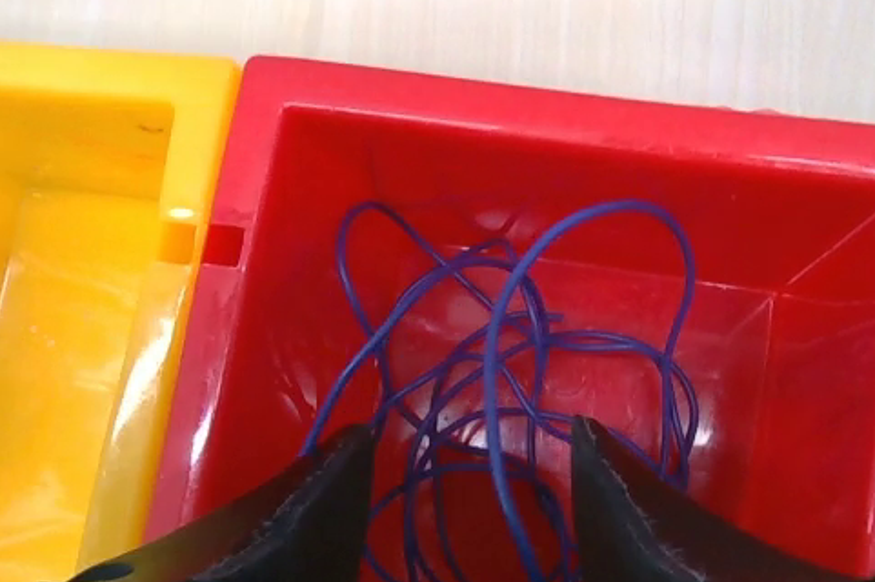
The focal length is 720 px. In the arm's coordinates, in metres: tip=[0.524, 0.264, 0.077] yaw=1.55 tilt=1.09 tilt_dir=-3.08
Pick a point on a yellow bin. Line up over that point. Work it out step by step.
Yellow bin: at (64, 166)
Spot straight below the gripper: (479, 442)
Error right in the image ≈ -0.107 m
Error up in the image ≈ 0.072 m
Image right, in the arm's axes = (cos(yaw), sin(yaw)) = (cos(1.55), sin(1.55)) = (0.021, 1.000)
Image up, in the arm's axes = (-sin(yaw), cos(yaw)) = (-1.000, 0.021)
Move = error right * image right + error up * image up = -0.107 * (0.021, 1.000) + 0.072 * (-1.000, 0.021) = (-0.074, -0.105) m
New position = tip + move = (0.524, 0.264) + (-0.074, -0.105) = (0.450, 0.159) m
Length of the move = sqrt((-0.074)^2 + (-0.105)^2) = 0.128 m
Lined up to begin with (within 0.02 m)? 0.128 >= 0.02, so no
